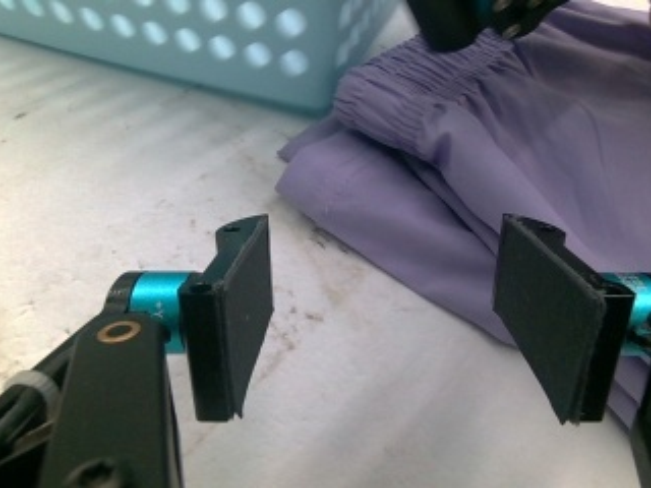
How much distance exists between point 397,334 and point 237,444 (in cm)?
5.5

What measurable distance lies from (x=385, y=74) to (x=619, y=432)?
141 millimetres

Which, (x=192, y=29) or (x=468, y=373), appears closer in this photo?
(x=468, y=373)

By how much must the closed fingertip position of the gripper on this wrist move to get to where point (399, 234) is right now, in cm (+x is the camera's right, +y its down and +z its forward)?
(1.0, -0.5, 3.6)

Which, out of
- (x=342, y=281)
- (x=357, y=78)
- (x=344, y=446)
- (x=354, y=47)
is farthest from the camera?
(x=354, y=47)

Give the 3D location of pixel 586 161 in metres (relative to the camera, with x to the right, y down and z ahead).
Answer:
(0.099, -0.031, 0.161)

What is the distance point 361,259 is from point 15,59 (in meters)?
0.189

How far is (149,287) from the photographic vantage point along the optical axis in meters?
0.078

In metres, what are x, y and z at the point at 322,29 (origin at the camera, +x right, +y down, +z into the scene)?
(-0.001, -0.079, 0.161)

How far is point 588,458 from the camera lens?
11.6 cm

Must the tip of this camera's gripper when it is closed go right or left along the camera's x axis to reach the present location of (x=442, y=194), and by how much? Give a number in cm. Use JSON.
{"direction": "right", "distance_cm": 2.6}

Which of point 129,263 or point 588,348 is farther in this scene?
point 129,263

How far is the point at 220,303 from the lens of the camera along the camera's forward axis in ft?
0.238

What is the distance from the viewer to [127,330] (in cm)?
6.8

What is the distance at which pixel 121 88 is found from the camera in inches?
7.89

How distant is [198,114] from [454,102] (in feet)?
0.350

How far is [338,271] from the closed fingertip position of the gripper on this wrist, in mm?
39

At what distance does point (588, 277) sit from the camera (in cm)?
7.3

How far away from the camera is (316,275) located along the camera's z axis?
14.7 centimetres

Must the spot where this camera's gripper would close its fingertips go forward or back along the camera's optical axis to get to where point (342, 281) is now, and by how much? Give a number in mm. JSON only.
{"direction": "forward", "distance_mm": 35}

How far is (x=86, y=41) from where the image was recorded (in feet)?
0.663

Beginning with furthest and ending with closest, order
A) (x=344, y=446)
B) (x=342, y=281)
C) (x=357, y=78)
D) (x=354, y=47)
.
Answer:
(x=354, y=47) > (x=357, y=78) > (x=342, y=281) > (x=344, y=446)

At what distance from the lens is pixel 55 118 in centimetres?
18.7

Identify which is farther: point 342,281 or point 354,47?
point 354,47

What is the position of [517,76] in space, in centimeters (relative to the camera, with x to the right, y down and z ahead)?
(7.8, -6.8, 17.6)

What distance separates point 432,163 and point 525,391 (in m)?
0.079

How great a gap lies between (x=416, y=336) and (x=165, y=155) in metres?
0.118
